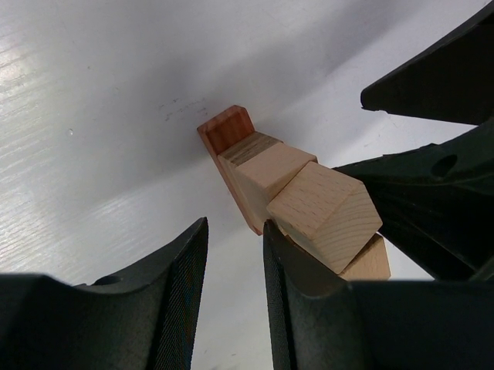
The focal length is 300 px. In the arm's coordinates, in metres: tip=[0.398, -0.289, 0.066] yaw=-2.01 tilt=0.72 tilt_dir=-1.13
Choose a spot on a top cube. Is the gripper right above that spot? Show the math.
Top cube: at (324, 212)
Spot straight below the gripper: (195, 187)
Error right in the image ≈ 0.016 m
Error up in the image ≈ 0.021 m, ignoring height (the point only appears below the landing spot because of the viewpoint)
Image right, in the arm's axes = (cos(yaw), sin(yaw)) = (cos(-2.01), sin(-2.01)) = (-0.425, -0.905)
Image up, in the arm's axes = (-sin(yaw), cos(yaw)) = (0.905, -0.425)
Move = error right × image right + error up × image up = 0.016 × (-0.425, -0.905) + 0.021 × (0.905, -0.425) = (0.012, -0.023) m
New position = tip + move = (0.398, -0.289) + (0.012, -0.023) = (0.410, -0.312) m
Length of the move = √(0.012² + (-0.023)²) = 0.026 m
Lined up (within 0.02 m)? 0.026 ≥ 0.02, so no
